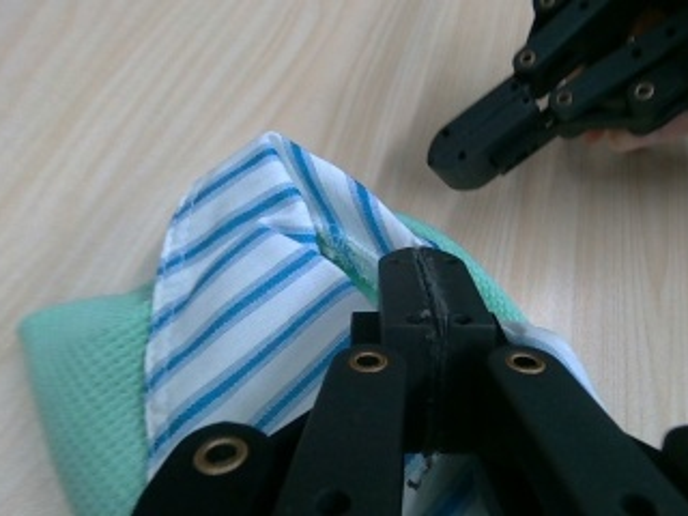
### For this image, determine the depth of the striped cloth at (244, 291).
About 0.103 meters.

### The spot at pixel (557, 383) vs the spot at pixel (439, 78): is the first one farther from the camera?
No.

### For this image, determine the depth of the spot at pixel (519, 72).
About 0.153 meters.

### Find the distance between the spot at pixel (454, 233) and the camera.
About 0.192 meters.

### Which one is closer to the lens, the spot at pixel (198, 48) or the spot at pixel (170, 287), in this image?
The spot at pixel (170, 287).

### Could you estimate how far the spot at pixel (439, 112) is from the camera?
About 0.228 meters.

